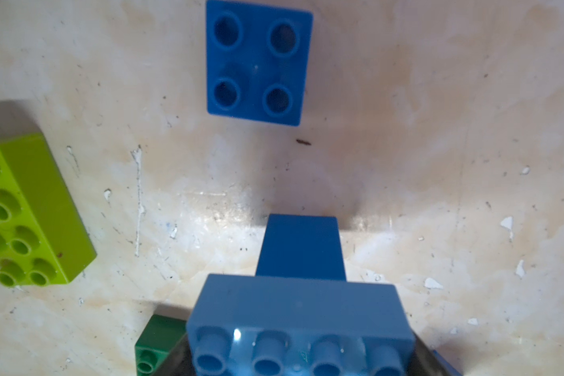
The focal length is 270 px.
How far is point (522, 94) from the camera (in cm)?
10.0
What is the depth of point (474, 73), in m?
0.10
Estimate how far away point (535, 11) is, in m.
0.09
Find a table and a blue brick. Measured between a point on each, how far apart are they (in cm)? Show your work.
Table: at (500, 123), depth ≈ 10.5 cm
Blue brick: at (301, 247), depth ≈ 10.7 cm
Gap in the image plane ≈ 9.0 cm
Depth gap = 10.7 − 10.5 = 0.2 cm
Straight-line distance = √(gap in the image plane² + depth gap²) = √(9.0² + 0.2²) = 9.0 cm
